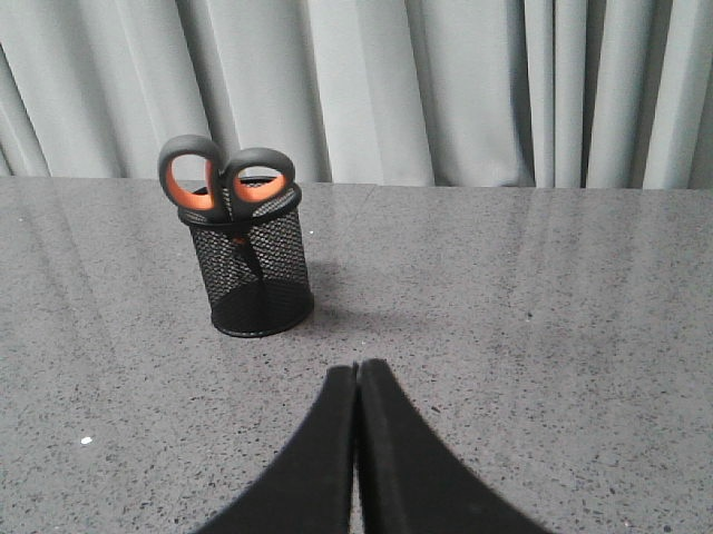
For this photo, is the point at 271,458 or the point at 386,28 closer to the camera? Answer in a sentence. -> I'd say the point at 271,458.
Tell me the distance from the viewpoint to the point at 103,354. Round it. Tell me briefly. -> 16 inches.
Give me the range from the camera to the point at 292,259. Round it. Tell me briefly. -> Estimated at 16 inches.
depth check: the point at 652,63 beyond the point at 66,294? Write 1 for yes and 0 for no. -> 1
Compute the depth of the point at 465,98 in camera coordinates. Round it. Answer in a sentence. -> The depth is 25 inches.
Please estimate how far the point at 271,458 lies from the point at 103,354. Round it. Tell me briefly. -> Close to 7 inches.
